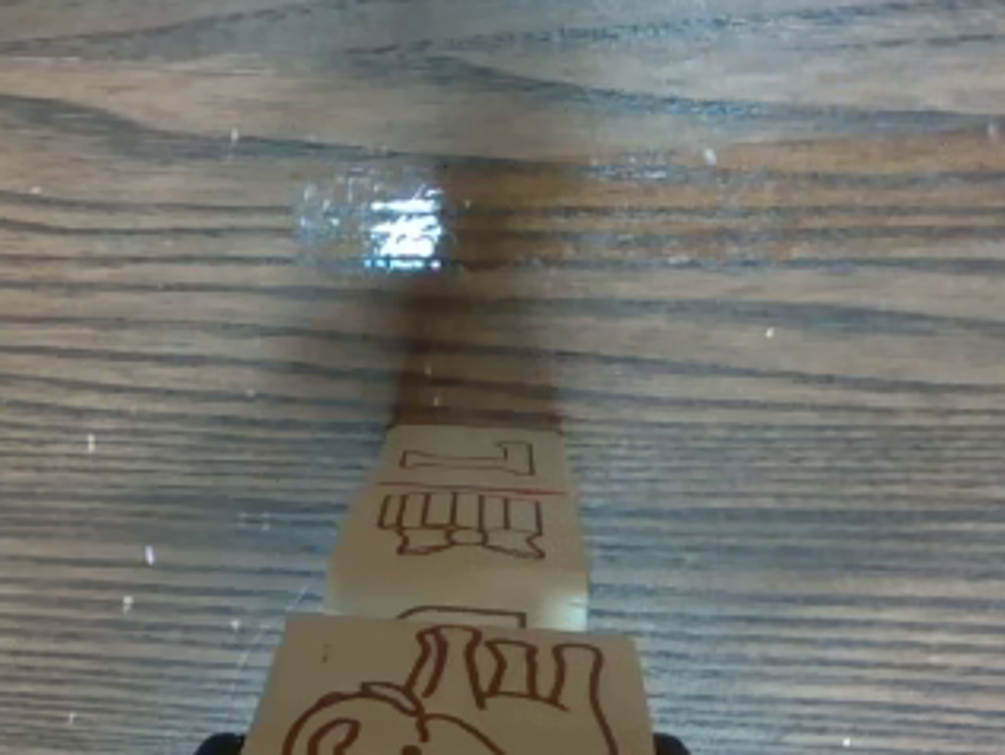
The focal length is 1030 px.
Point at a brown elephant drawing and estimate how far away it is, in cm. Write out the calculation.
Pixel: (416, 747)
Opposite edges: (289, 730), (602, 716)
Apparent span = sqrt((602 - 289)**2 + (730 - 716)**2) = 313 px
Physical span ~ 2.5 cm
Depth = focal length * physical span / apparent span = 1030 * 2.5 / 313 = 8.2 cm
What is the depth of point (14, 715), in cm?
19.7
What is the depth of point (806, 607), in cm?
17.8
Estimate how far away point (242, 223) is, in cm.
16.8
